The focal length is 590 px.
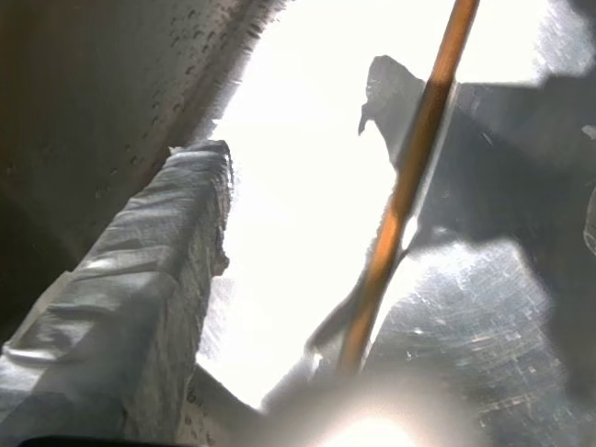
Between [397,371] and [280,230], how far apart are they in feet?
0.27

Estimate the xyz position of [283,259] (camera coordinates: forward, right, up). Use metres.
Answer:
(0.262, -0.006, -0.016)

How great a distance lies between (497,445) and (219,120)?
18.5 centimetres

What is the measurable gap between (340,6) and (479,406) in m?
0.18

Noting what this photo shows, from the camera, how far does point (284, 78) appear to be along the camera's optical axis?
244mm

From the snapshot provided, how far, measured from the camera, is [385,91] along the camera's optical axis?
0.23 meters

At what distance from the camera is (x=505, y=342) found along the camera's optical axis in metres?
0.24

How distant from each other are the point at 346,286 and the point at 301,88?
86 millimetres

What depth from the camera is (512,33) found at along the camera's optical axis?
0.698ft

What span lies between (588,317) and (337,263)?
0.352 feet

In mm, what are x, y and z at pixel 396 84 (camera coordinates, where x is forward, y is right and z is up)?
(232, 39, 55)

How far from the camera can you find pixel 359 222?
250 millimetres

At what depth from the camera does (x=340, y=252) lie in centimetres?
25.5

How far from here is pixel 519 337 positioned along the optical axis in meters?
0.24

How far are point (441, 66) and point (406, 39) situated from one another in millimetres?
17

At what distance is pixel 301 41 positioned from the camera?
239mm

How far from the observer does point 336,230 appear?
25.3 cm

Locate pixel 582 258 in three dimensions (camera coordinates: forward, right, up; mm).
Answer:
(231, 116, -15)
